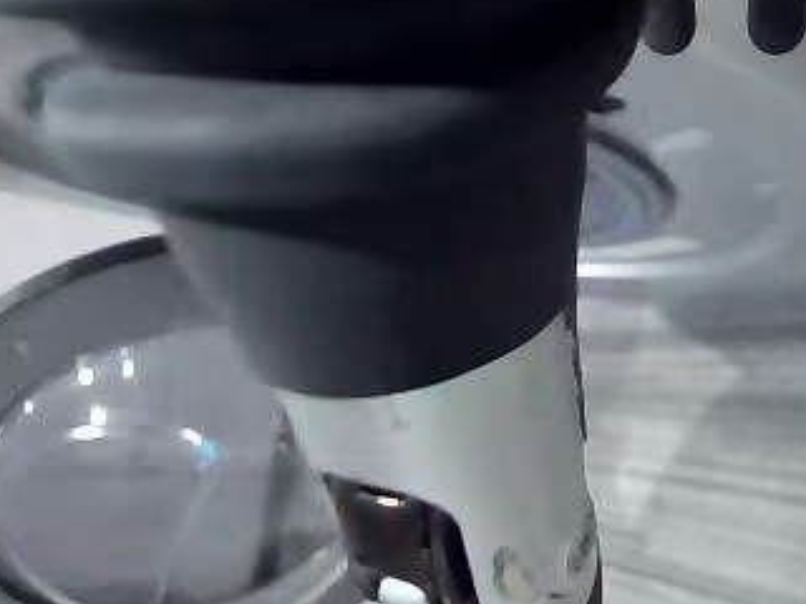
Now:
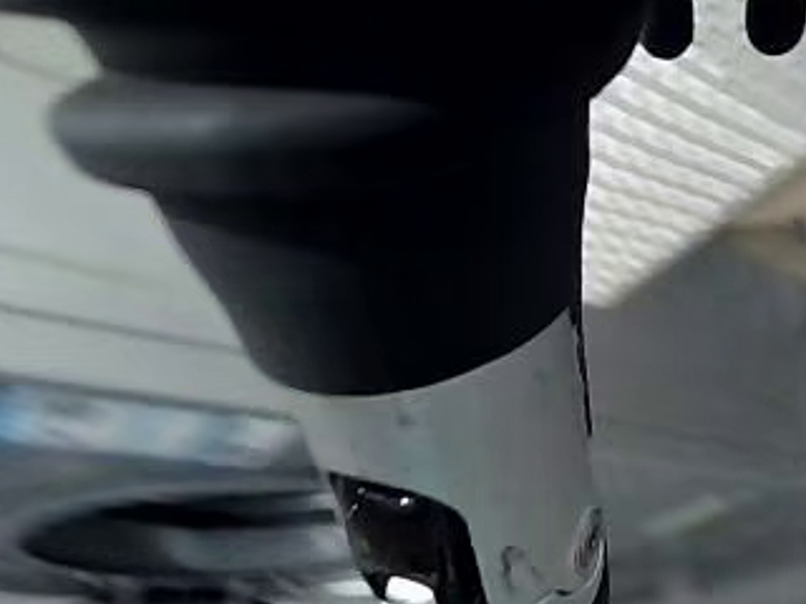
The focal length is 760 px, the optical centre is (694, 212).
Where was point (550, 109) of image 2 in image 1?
on the gripper
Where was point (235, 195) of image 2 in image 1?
on the gripper
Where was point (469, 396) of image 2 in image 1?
on the gripper
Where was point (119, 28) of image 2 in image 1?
on the gripper
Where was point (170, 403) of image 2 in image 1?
hidden
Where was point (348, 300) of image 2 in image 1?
on the gripper
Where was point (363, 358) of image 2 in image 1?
on the gripper
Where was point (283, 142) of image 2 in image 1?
on the gripper
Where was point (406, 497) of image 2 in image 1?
on the gripper
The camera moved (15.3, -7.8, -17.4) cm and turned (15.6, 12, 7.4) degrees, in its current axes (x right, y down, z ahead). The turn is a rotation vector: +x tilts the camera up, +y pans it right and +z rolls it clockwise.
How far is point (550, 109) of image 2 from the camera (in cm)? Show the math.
In image 1: it moves with the camera, so can't triangulate
Depth by eye ≈ 6.0 cm
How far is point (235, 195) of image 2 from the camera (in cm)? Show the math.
In image 1: it moves with the camera, so can't triangulate
Depth by eye ≈ 5.5 cm
